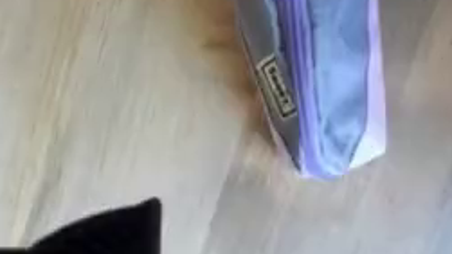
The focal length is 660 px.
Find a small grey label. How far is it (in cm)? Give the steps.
Location: (271, 74)
Edge pixels: (263, 60), (288, 117)
Size in the image = √((288 − 263)² + (117 − 60)²) = 62 px
Actual size ≈ 3.7 cm
Distance from the camera = focal length × actual size / size in the image = 660 × 3.7 / 62 = 39.4 cm
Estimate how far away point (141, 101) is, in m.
0.48
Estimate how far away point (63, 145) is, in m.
0.50
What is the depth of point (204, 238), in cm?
47.0
